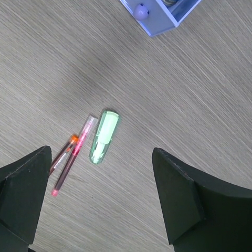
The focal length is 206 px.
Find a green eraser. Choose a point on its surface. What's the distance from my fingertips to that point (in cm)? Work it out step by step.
Where the fingertips would meet: pixel (100, 150), depth ~ 14.9 cm
Green eraser: pixel (104, 135), depth ~ 30.8 cm
Forward = object depth - fingertip depth = 30.8 - 14.9 = 15.9 cm
Right of the fingertips ~ 0.2 cm
Down from the fingertips ~ -0.3 cm
Straight-line distance = sqrt(forward**2 + right**2 + down**2) = sqrt(15.9**2 + 0.2**2 + (-0.3)**2) = 15.9 cm
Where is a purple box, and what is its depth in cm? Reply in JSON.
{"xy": [161, 18], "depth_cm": 23.6}
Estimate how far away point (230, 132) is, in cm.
35.2
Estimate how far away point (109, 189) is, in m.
0.344
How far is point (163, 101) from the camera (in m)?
0.322
